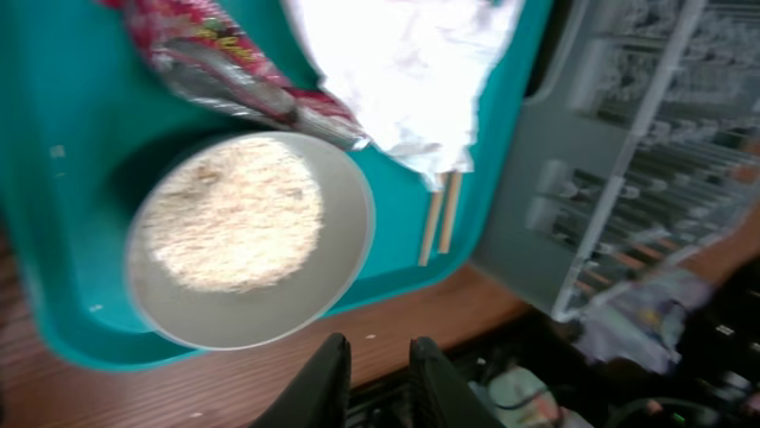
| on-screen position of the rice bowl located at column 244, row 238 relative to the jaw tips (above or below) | above |
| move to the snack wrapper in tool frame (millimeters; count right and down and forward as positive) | -58, -57, 83 |
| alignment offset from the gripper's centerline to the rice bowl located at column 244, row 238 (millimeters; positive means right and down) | -73, 30 |
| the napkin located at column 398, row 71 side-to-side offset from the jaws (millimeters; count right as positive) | 9 |
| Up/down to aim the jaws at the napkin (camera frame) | up |
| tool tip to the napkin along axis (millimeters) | 141 |
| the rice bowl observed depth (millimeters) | 206 |
